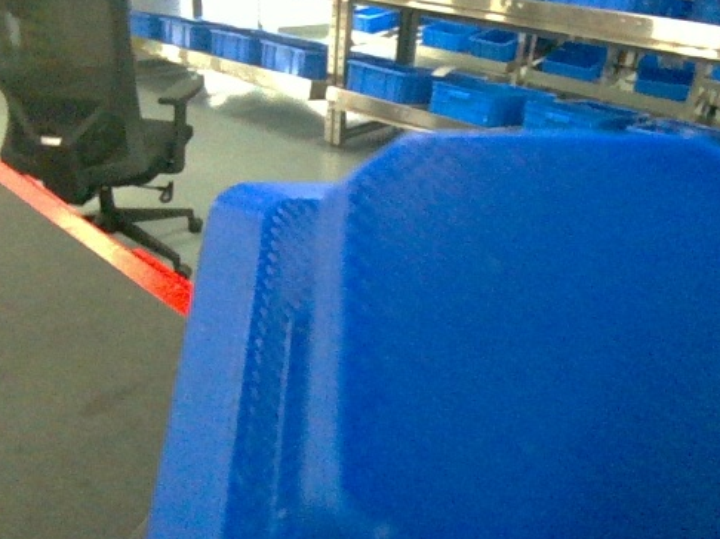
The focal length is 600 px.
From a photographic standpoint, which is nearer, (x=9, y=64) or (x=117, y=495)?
(x=117, y=495)

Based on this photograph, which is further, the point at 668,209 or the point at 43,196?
the point at 43,196

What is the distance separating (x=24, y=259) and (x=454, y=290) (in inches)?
26.65

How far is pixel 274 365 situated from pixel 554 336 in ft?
0.112

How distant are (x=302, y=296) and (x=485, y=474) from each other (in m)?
0.032

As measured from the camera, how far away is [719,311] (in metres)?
0.062

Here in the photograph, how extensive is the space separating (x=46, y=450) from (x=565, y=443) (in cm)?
43.3

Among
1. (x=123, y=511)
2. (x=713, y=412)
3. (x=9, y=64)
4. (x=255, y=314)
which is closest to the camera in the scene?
(x=713, y=412)

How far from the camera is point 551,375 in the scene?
6.0cm

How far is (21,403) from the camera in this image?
446mm

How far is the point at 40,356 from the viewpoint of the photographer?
0.498 m

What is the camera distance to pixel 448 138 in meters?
0.066

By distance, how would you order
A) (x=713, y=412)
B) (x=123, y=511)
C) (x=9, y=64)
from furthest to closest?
(x=9, y=64), (x=123, y=511), (x=713, y=412)

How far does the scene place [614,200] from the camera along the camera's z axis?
6.4cm

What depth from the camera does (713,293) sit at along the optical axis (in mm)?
62

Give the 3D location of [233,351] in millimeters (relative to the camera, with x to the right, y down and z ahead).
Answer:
(-17, 11, 80)

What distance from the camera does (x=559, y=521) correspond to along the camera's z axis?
5.6 centimetres

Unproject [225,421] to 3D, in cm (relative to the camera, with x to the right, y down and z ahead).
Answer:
(-1.7, 1.9, 7.6)

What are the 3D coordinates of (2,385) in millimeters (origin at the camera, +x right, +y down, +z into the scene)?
(-271, 89, 462)

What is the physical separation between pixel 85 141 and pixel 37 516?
5.266 ft

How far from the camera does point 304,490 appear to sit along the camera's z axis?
5.4cm

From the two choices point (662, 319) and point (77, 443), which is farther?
point (77, 443)

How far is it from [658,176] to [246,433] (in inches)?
2.17
